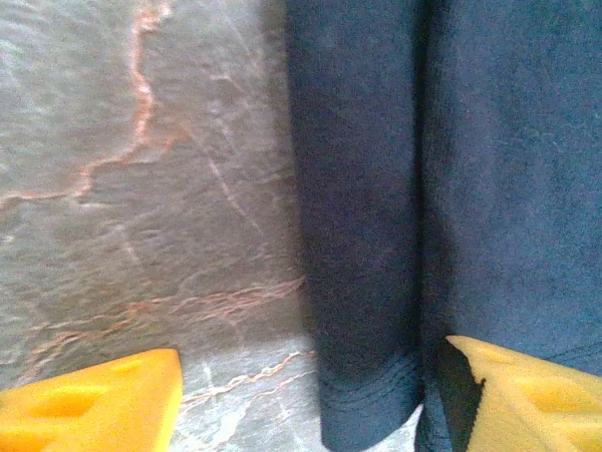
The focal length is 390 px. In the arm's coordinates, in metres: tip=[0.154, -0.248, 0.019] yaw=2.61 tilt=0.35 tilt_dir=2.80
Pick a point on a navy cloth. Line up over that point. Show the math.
Navy cloth: at (459, 100)
Where the gripper would land: (295, 332)
Error right in the picture ~ 0.032 m
Error up in the picture ~ 0.058 m
Picture right, in the arm's axes = (cos(yaw), sin(yaw)) = (cos(2.61), sin(2.61)) = (-0.862, 0.507)
Picture up, in the arm's axes = (-sin(yaw), cos(yaw)) = (-0.507, -0.862)
Move = error right * picture right + error up * picture up = 0.032 * (-0.862, 0.507) + 0.058 * (-0.507, -0.862) = (-0.057, -0.034) m
Goal = tip + move = (0.154, -0.248) + (-0.057, -0.034) = (0.097, -0.282) m
Length of the move = sqrt((-0.057)**2 + (-0.034)**2) = 0.066 m
Already lined up (within 0.02 m)? 0.066 >= 0.02, so no
